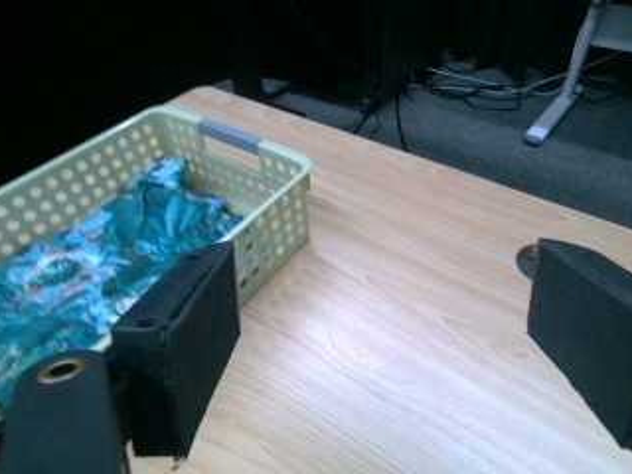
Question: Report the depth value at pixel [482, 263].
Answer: I'd estimate 37.7 centimetres.

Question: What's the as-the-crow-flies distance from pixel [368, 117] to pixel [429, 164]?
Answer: They're about 144.9 centimetres apart.

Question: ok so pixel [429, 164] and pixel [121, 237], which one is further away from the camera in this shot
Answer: Pixel [429, 164], it's more distant.

